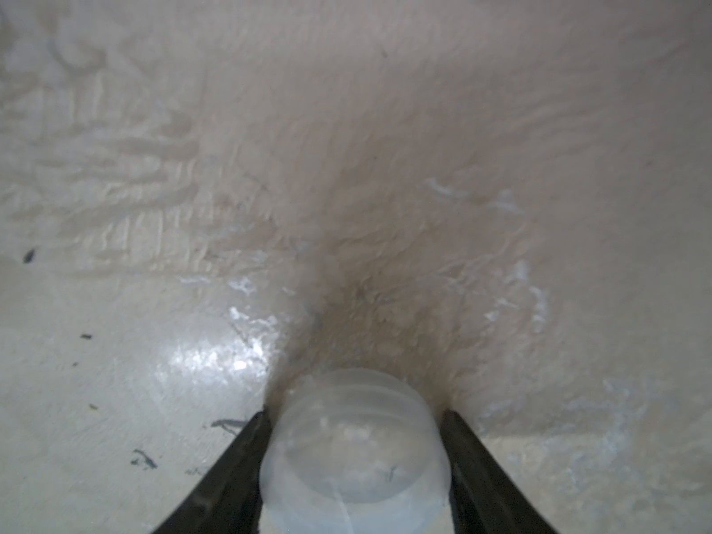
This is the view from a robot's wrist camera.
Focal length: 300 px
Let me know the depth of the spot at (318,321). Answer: 3.5 in
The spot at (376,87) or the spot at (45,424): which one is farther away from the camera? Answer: the spot at (45,424)
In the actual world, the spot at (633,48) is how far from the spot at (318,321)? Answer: 3.9 in
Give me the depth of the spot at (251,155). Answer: 3.0 in
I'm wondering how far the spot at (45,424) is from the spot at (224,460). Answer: 3.0 in
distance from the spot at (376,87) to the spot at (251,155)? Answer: 1.3 in
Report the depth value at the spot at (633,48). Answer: 2.6 in
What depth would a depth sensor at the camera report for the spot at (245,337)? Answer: 3.5 in
